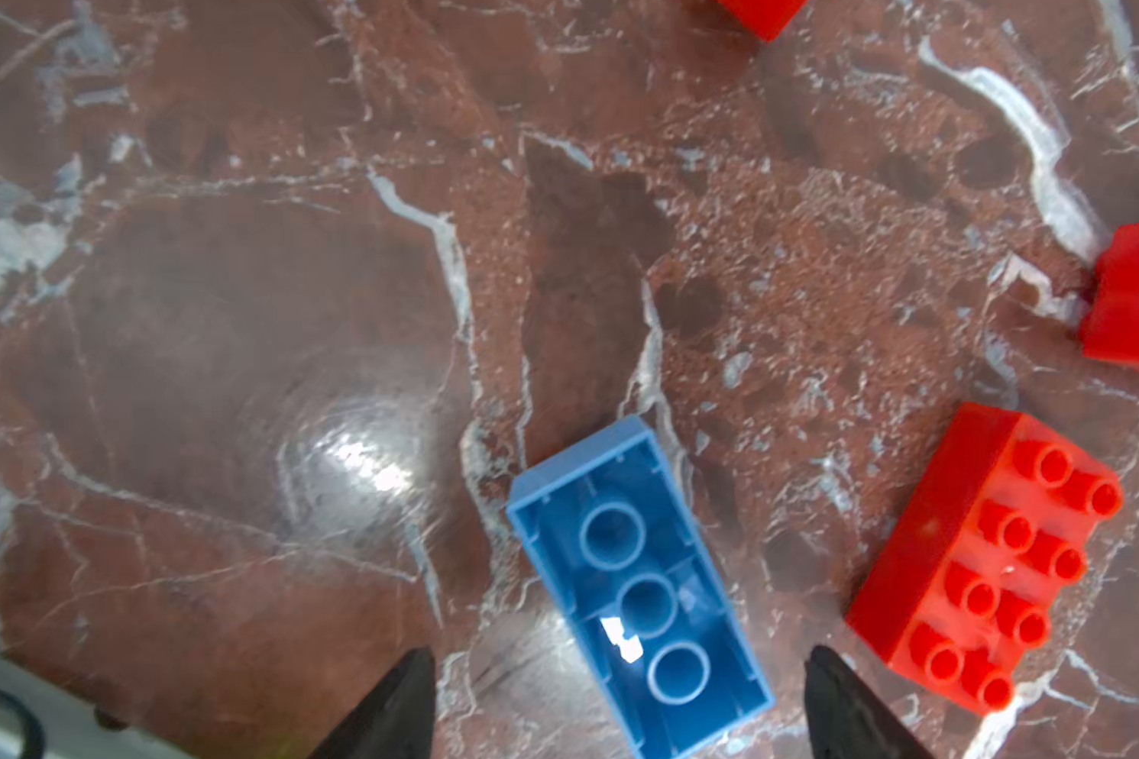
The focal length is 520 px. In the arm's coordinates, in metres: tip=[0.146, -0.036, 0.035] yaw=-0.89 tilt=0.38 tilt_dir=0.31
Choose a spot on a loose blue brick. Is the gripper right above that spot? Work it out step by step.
Loose blue brick: at (642, 604)
Where the gripper would land: (604, 641)
Gap right in the picture ≈ 0.008 m
Gap up in the picture ≈ 0.007 m
Picture right, in the arm's axes = (cos(yaw), sin(yaw)) = (cos(-0.89), sin(-0.89)) = (0.629, -0.777)
Picture up, in the arm's axes = (-sin(yaw), cos(yaw)) = (0.777, 0.629)
Move = gap right × picture right + gap up × picture up = 0.008 × (0.629, -0.777) + 0.007 × (0.777, 0.629) = (0.010, -0.002) m
Target = tip + move = (0.146, -0.036) + (0.010, -0.002) = (0.156, -0.038) m
Length of the move = √(0.010² + (-0.002)²) = 0.010 m
Lined up (within 0.02 m)? 0.010 < 0.02, so yes
